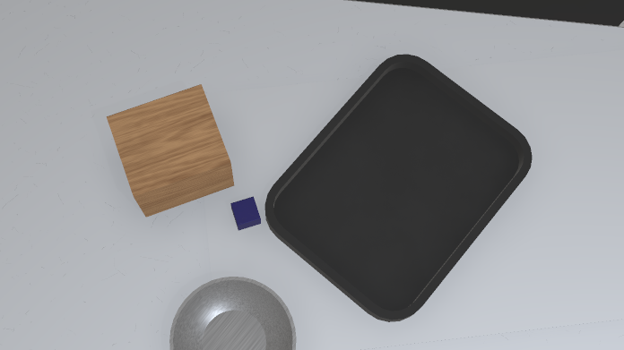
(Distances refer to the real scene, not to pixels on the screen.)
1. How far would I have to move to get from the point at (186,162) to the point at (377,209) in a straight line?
Approximately 188 millimetres.
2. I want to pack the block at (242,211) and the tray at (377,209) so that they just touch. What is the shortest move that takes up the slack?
Approximately 6 millimetres.
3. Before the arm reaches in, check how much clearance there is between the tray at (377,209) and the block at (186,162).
Approximately 34 millimetres.
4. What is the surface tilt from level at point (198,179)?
Approximately 90 deg.
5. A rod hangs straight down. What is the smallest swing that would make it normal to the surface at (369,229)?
Approximately 0 deg.
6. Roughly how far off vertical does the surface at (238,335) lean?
Approximately 90 deg.
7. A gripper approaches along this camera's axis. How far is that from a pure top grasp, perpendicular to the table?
Approximately 16 deg.
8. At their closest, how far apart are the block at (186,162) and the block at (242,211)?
Approximately 20 millimetres.
